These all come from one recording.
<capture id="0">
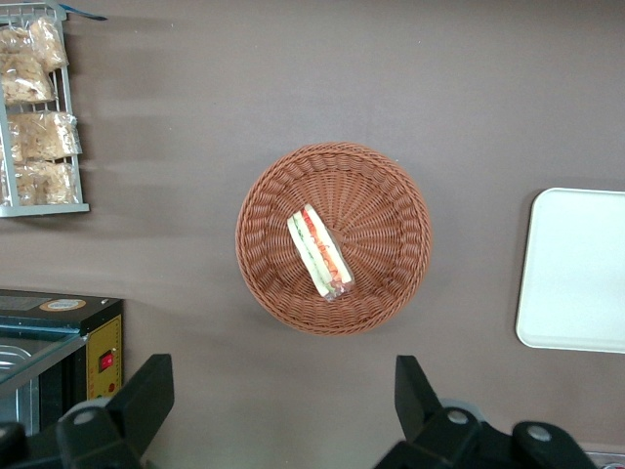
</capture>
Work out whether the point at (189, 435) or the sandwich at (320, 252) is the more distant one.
point at (189, 435)
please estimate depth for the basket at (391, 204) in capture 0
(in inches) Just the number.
24
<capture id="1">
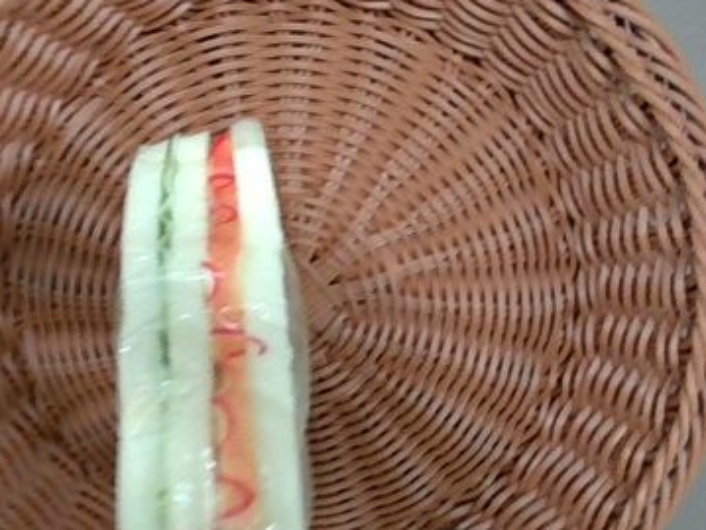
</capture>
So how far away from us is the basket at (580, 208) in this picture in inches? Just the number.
11
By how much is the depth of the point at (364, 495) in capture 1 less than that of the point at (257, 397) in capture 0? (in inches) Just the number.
14
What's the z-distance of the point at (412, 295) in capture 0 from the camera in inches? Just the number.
23
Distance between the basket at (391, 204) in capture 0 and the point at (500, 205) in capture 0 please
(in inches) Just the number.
7
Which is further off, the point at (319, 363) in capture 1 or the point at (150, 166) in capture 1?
point at (319, 363) in capture 1
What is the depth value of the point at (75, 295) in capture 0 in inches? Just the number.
25
